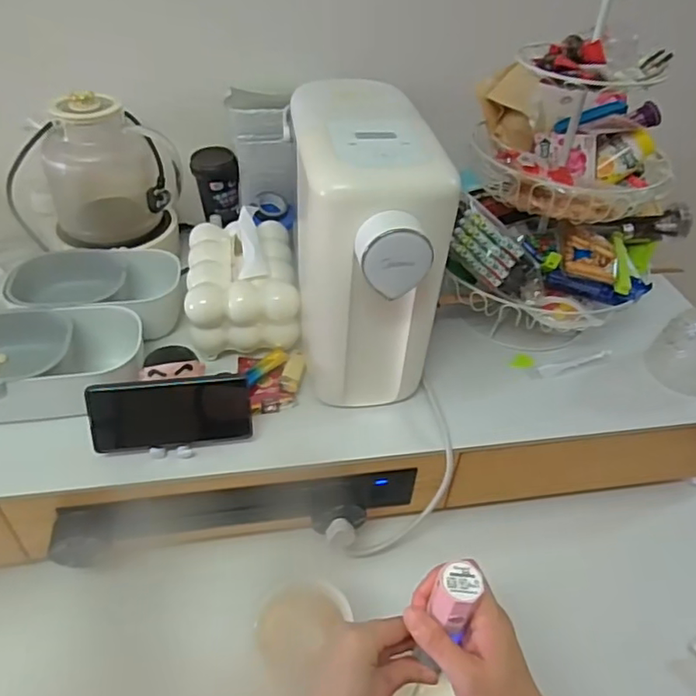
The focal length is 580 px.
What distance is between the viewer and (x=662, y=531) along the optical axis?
69.8cm

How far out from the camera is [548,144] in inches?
28.06

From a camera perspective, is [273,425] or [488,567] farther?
[488,567]

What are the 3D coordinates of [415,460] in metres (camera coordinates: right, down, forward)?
(0.079, 0.130, 0.673)

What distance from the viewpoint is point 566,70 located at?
59.9 cm

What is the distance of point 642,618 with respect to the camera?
662 millimetres

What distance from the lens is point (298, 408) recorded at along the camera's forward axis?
69.0 centimetres

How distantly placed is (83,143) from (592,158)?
2.105ft

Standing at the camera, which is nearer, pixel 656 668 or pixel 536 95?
pixel 656 668

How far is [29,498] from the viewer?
0.601 m

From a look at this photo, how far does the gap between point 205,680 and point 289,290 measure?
0.508 metres

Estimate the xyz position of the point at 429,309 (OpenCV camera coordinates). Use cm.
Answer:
(8.6, -4.1, 61.1)

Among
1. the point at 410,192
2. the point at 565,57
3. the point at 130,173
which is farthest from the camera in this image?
the point at 130,173

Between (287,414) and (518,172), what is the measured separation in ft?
1.238

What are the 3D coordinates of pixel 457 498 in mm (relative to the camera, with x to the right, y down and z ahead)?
(142, 194, 746)

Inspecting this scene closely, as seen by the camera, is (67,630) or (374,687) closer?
(374,687)

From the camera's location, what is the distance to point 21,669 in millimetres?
710

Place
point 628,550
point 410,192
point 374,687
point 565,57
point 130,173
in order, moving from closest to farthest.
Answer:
point 374,687 → point 410,192 → point 565,57 → point 628,550 → point 130,173

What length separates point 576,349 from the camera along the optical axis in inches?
30.16

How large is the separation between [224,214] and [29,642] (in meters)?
0.617

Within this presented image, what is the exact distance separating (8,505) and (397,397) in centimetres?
43.2

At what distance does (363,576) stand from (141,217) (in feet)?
1.916

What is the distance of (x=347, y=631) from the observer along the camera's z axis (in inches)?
16.55
